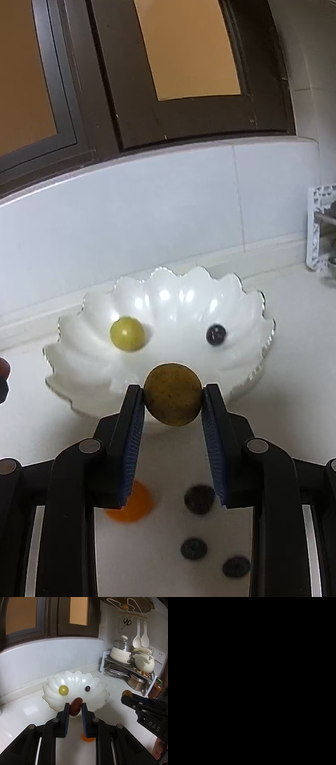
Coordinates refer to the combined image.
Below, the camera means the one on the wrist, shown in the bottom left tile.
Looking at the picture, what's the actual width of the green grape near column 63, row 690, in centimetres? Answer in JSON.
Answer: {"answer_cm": 4.7}
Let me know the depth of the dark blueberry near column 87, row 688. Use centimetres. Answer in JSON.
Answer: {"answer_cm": 39.1}
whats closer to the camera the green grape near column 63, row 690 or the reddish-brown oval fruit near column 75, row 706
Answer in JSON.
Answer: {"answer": "reddish-brown oval fruit"}
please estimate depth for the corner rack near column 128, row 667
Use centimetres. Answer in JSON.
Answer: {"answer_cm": 41.9}
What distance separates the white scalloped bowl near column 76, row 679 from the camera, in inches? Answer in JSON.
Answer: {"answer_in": 17.3}
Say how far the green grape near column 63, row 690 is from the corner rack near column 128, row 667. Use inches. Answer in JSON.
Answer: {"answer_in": 16.5}
